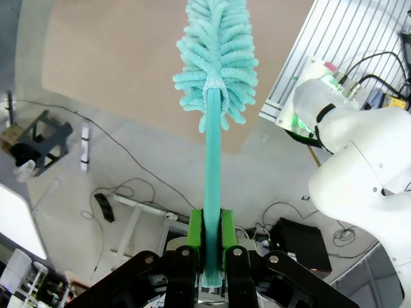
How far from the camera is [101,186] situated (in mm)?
1907

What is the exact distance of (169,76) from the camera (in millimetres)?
505

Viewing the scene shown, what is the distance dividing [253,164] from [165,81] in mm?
1241

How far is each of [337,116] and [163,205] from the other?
172.7cm

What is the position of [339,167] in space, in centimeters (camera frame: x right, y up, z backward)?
(21.6, -1.5, -34.9)

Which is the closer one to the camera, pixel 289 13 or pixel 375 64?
pixel 289 13

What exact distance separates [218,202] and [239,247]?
36 mm

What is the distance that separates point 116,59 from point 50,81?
0.23 m

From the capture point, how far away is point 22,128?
1600 millimetres

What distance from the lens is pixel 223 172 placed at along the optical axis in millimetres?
1709

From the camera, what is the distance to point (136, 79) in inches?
20.14

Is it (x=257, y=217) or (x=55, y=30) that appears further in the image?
(x=257, y=217)

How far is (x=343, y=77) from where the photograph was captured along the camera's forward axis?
0.56m

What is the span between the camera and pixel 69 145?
1.69 metres

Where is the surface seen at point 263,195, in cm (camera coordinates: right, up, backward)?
(42.3, -29.3, -180.2)

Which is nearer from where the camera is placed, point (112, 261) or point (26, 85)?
point (26, 85)

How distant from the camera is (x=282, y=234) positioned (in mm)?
1776
